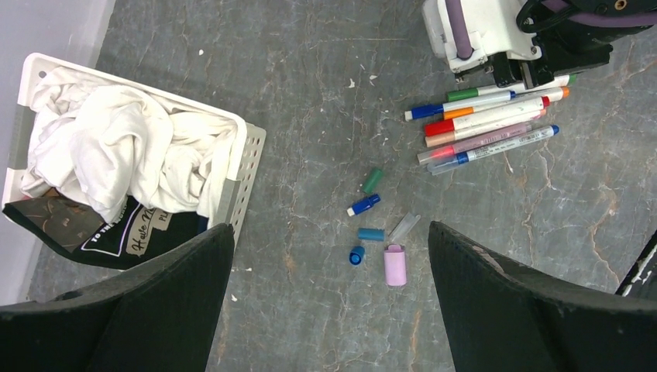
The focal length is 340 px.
The hand is nearer to either the white slotted basket at 39,63 or the blue cap at 356,255, and that one is the blue cap.
